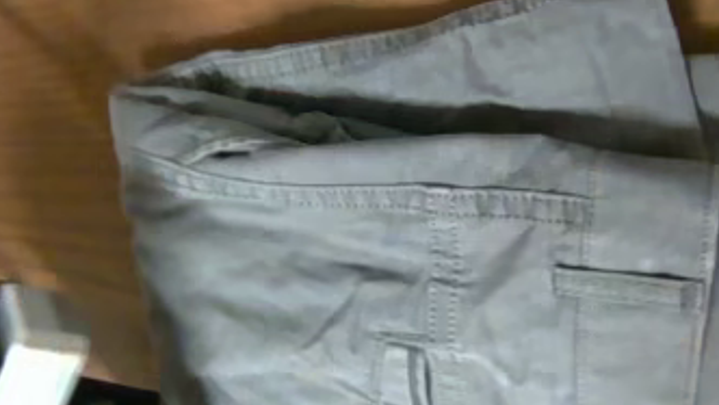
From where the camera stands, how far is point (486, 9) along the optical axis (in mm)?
245

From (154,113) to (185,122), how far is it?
16 millimetres

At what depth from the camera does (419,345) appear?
0.27 metres

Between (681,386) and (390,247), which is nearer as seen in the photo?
(681,386)

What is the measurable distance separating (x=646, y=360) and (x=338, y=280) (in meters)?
0.12

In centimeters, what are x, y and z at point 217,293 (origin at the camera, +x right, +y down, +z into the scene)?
(-6.0, 3.9, 30.1)

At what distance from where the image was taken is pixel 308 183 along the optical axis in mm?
268

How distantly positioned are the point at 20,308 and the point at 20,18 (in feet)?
0.51

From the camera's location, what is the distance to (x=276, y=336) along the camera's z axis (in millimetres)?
298

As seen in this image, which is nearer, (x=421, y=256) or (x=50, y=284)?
(x=421, y=256)

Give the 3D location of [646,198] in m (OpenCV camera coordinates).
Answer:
(0.092, -0.001, 0.221)

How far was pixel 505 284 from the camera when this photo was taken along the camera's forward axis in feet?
0.82

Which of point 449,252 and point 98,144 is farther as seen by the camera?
point 98,144

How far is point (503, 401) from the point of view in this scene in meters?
0.26

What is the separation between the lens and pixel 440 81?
0.25 m

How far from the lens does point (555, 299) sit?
0.795 ft

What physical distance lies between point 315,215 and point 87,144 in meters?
0.14
